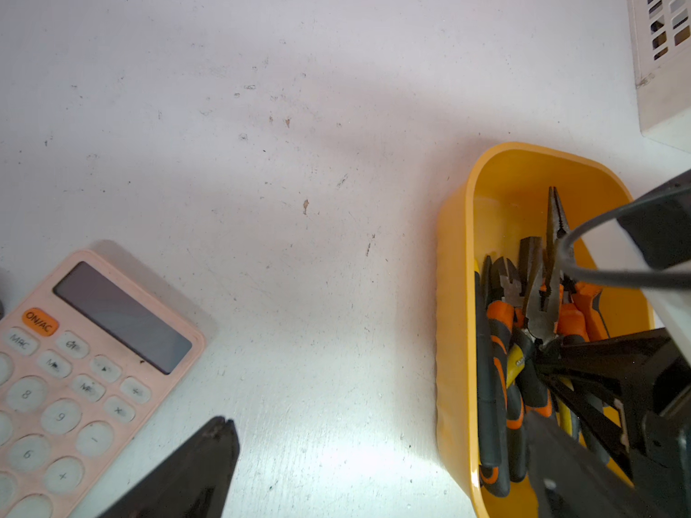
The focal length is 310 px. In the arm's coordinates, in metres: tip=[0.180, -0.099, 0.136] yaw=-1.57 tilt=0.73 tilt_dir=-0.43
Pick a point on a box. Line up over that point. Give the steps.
Box: pixel (454, 324)
Going straight down, the gripper lands at: (313, 372)
Offset right in the picture ~ 0.085 m
Offset up in the picture ~ 0.030 m
Picture right, in the arm's axes = (cos(yaw), sin(yaw)) = (cos(-1.57), sin(-1.57)) = (0.001, -1.000)
Picture up, in the arm's axes = (-sin(yaw), cos(yaw)) = (1.000, 0.001)
Move = offset right * picture right + offset up * picture up = 0.085 * (0.001, -1.000) + 0.030 * (1.000, 0.001) = (0.030, -0.085) m
Target = tip + move = (0.180, -0.099) + (0.030, -0.085) = (0.210, -0.184) m
Length of the move = sqrt(0.030**2 + (-0.085)**2) = 0.090 m
Lined up to begin with (within 0.02 m)? 0.090 >= 0.02, so no
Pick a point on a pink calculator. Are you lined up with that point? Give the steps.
Pink calculator: pixel (56, 381)
Going straight down, the gripper lands at: (313, 372)
Offset right in the picture ~ -0.135 m
Offset up in the picture ~ 0.005 m, ignoring height (the point only appears below the landing spot because of the viewpoint)
Picture right, in the arm's axes = (cos(yaw), sin(yaw)) = (cos(-1.57), sin(-1.57)) = (0.001, -1.000)
Picture up, in the arm's axes = (-sin(yaw), cos(yaw)) = (1.000, 0.001)
Move = offset right * picture right + offset up * picture up = -0.135 * (0.001, -1.000) + 0.005 * (1.000, 0.001) = (0.005, 0.135) m
Target = tip + move = (0.180, -0.099) + (0.005, 0.135) = (0.185, 0.036) m
Length of the move = sqrt(0.005**2 + 0.135**2) = 0.135 m
Lined up (within 0.02 m)? 0.135 >= 0.02, so no
